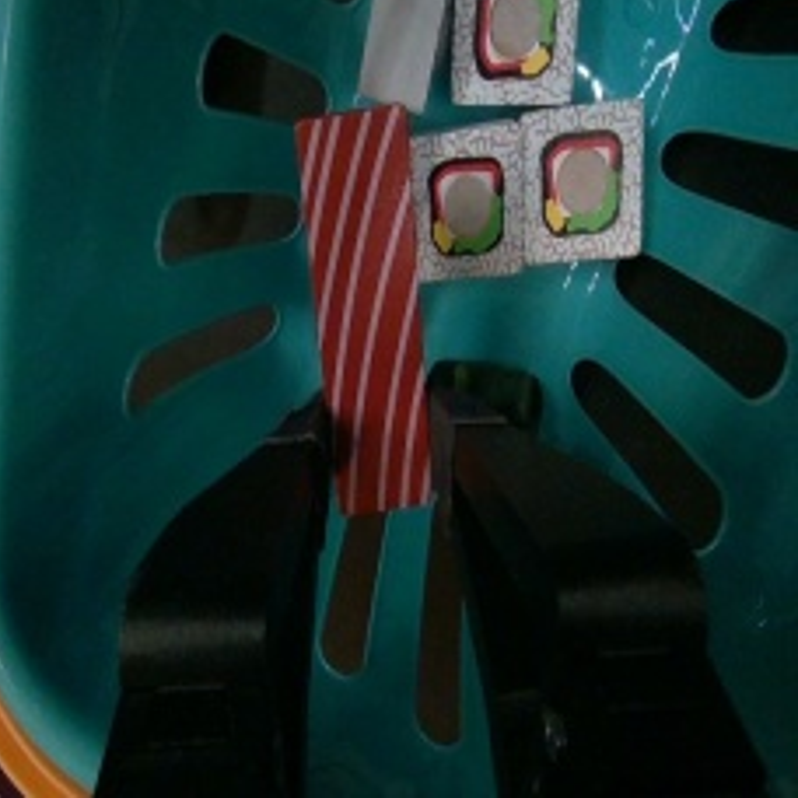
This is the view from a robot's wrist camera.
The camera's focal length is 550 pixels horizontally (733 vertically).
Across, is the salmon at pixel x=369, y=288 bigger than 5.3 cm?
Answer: nope
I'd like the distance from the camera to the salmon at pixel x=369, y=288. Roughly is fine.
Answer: 13 cm.
